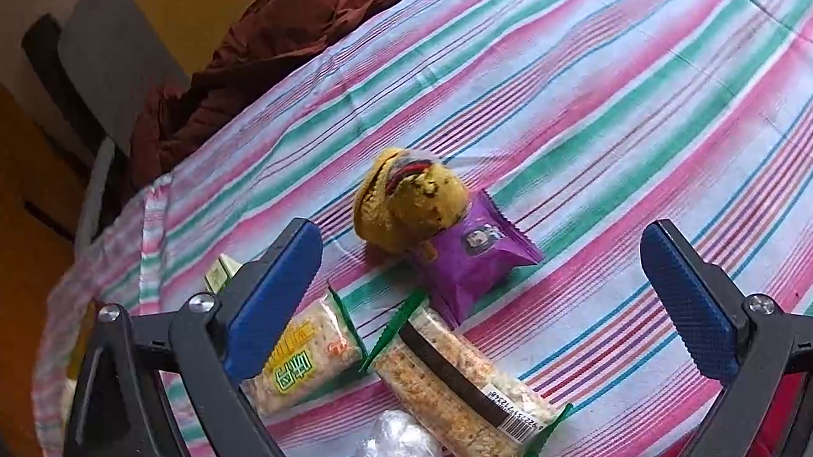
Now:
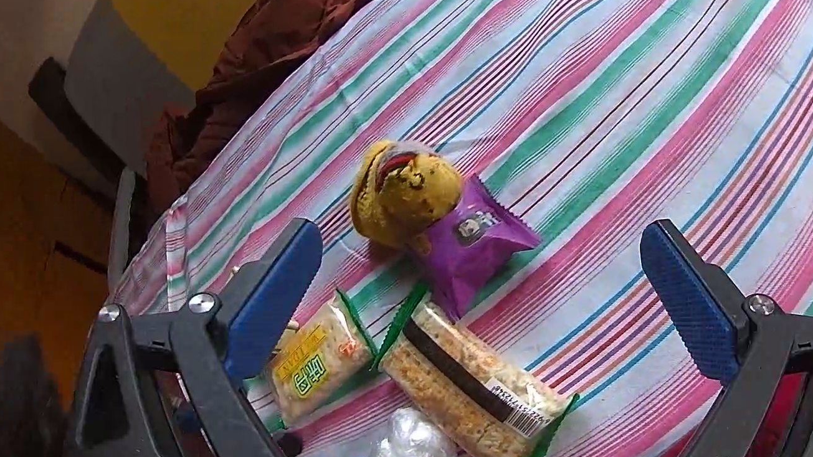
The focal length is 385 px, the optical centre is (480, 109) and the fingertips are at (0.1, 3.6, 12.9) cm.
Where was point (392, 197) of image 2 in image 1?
[404, 202]
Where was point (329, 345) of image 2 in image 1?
[318, 343]
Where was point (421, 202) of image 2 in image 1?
[431, 209]
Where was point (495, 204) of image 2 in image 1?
[502, 219]
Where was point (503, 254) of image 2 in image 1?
[505, 268]
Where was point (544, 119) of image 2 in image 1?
[553, 145]
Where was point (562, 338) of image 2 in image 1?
[556, 351]
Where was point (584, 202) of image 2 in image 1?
[585, 225]
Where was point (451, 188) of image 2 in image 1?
[460, 200]
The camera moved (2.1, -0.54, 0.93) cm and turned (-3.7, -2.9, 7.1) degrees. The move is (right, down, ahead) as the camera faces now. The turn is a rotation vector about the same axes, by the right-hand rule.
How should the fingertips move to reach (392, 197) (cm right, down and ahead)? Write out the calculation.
In image 1: (404, 202)
Lens distortion: small
Corrected for the turn = (404, 202) rotated by (3.7, 2.9, -7.1) degrees = (435, 183)
Shift in x = 435 - 392 = 43 px
Pixels from centre = 435 - 480 = -45 px
Depth = (focal length × move right - pixels from centre × move ahead) / shift = (385 × 2.1 - (-45) × 0.93) / 43 = (808.5 - (-41.85)) / 43 = 850.35 / 43 = 19.8 cm
Right of the camera ≈ -4.7 cm
Down from the camera ≈ 4.7 cm
Offset = (right, down, depth) - fingertips = (-4.7, 4.7, 19.8) - (0.1, 3.6, 12.9) = (-4.8, 1.1, 6.9) cm
Between the fingers? no
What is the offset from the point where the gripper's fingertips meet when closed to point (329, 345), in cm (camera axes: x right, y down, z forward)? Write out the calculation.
In image 1: (318, 343)
Lens distortion: too large to triangulate
Estimated depth ≈ 18.5 cm
Right of the camera ≈ -9.0 cm
Down from the camera ≈ 14.2 cm
Offset = (right, down, depth) - fingertips = (-9.0, 14.2, 18.5) - (0.1, 3.6, 12.9) = (-9.1, 10.6, 5.6) cm
Between the fingers? no
